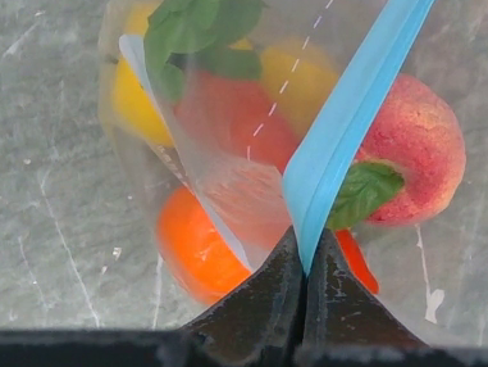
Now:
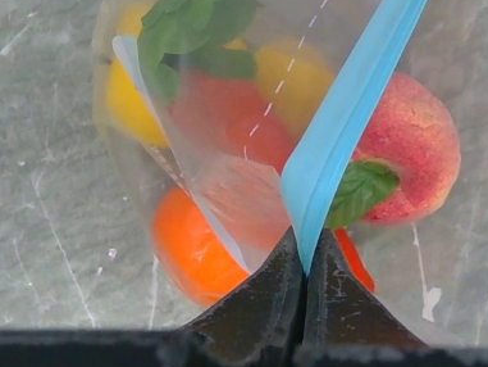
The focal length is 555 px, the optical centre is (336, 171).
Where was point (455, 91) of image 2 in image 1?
[460, 93]
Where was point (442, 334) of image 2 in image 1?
[444, 335]
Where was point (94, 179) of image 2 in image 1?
[99, 177]
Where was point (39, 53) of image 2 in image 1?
[46, 52]
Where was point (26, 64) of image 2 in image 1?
[33, 63]
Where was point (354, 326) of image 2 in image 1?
on the gripper
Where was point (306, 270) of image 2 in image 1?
on the gripper
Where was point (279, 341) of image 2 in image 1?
on the gripper
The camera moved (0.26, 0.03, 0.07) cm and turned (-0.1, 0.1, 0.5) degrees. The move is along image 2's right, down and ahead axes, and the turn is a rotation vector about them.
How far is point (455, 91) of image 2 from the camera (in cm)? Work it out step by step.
In image 1: (460, 93)
Lens distortion: small
Corrected for the turn = (460, 93) rotated by (0.1, -0.1, -0.5) degrees = (458, 91)
Shift in x = 458 - 455 = 3 px, too small to triangulate
Estimated depth ≈ 38.2 cm
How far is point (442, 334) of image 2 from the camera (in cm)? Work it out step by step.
In image 1: (444, 335)
Lens distortion: small
Corrected for the turn = (444, 335) rotated by (0.1, -0.1, -0.5) degrees = (444, 333)
Shift in x = 444 - 442 = 2 px, too small to triangulate
Estimated depth ≈ 39.3 cm
